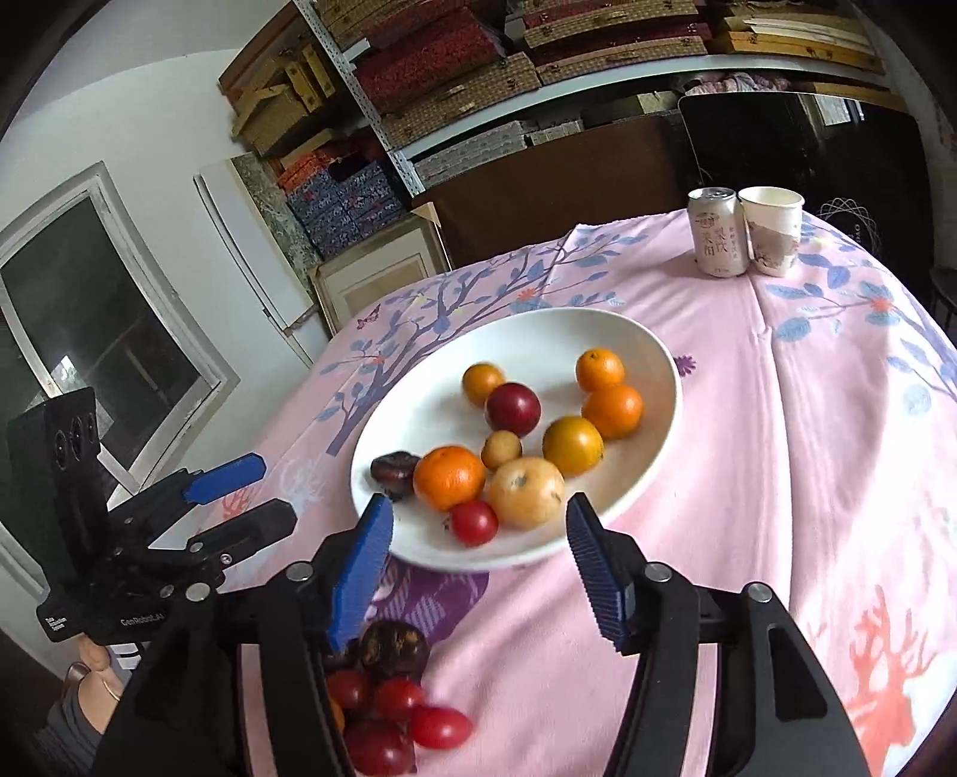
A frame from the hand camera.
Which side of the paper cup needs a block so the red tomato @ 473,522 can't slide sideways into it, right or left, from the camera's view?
Left.
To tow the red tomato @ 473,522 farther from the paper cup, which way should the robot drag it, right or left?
Left.
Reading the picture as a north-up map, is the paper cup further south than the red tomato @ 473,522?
No.
